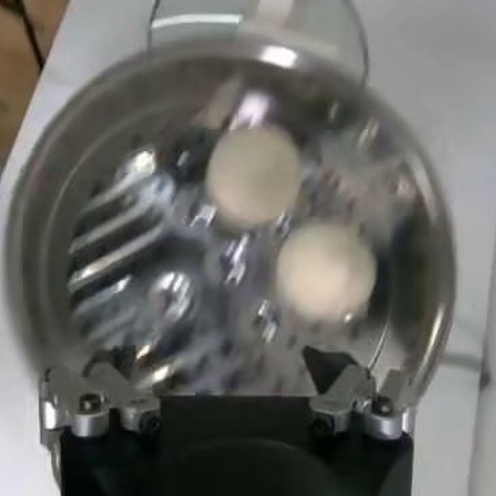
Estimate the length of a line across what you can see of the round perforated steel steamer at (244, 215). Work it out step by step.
Physical size ≈ 29.4 cm
Edges: (12, 209), (448, 221)
Apparent size = √((448 − 12)² + (221 − 209)²) = 436 px
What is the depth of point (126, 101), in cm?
32.8
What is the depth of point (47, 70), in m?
0.538
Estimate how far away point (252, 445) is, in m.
0.138
